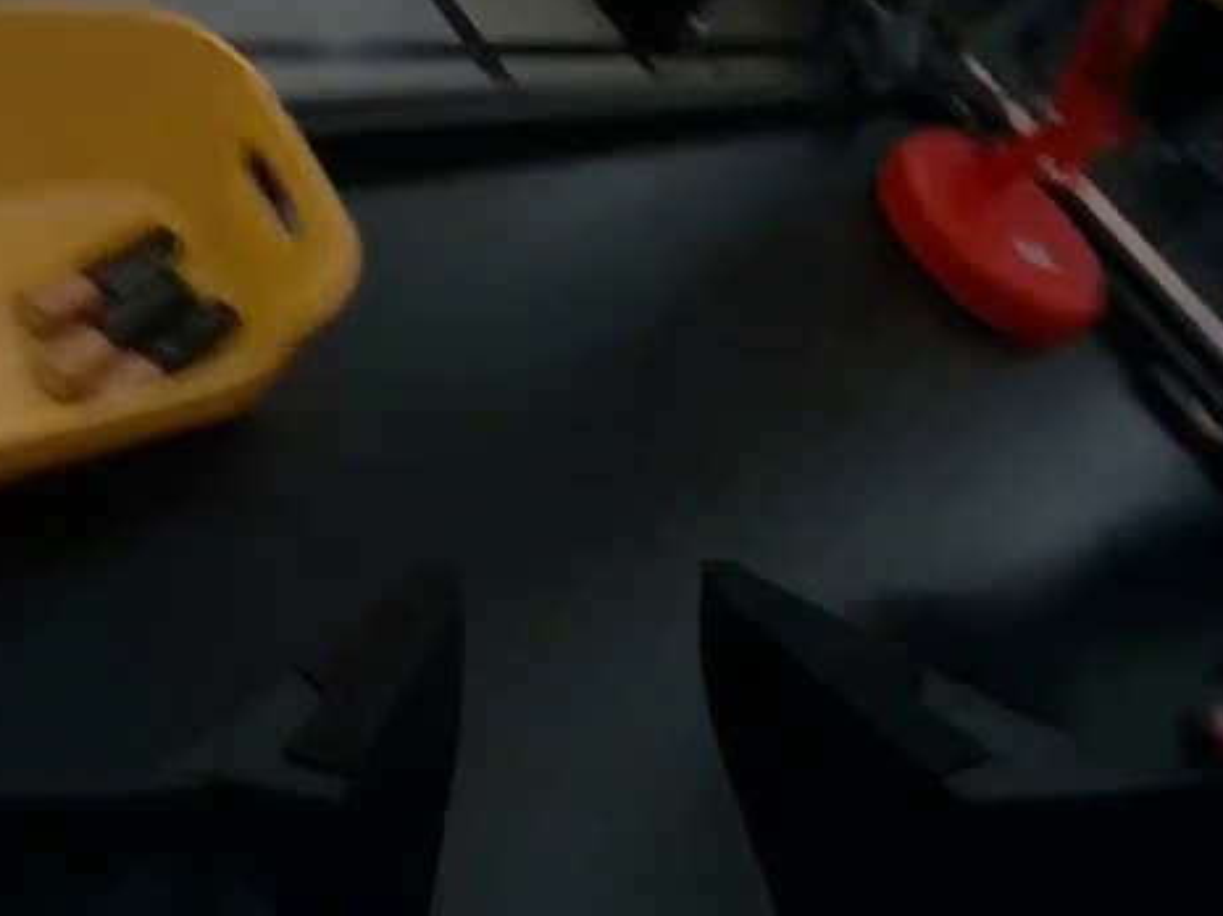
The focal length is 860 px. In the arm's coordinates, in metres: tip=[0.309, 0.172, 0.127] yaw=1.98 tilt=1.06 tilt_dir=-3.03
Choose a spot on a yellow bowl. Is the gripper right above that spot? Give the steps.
Yellow bowl: at (256, 364)
Going straight down, the gripper lands at: (296, 813)
Gap right in the picture ~ -0.035 m
Gap up in the picture ~ 0.092 m
Picture right, in the arm's axes = (cos(yaw), sin(yaw)) = (cos(1.98), sin(1.98)) = (-0.398, 0.917)
Picture up, in the arm's axes = (-sin(yaw), cos(yaw)) = (-0.917, -0.398)
Move = gap right * picture right + gap up * picture up = -0.035 * (-0.398, 0.917) + 0.092 * (-0.917, -0.398) = (-0.070, -0.069) m
Target = tip + move = (0.309, 0.172) + (-0.070, -0.069) = (0.239, 0.103) m
Distance to move = sqrt((-0.070)**2 + (-0.069)**2) = 0.098 m
Lined up (within 0.02 m)? 0.098 >= 0.02, so no
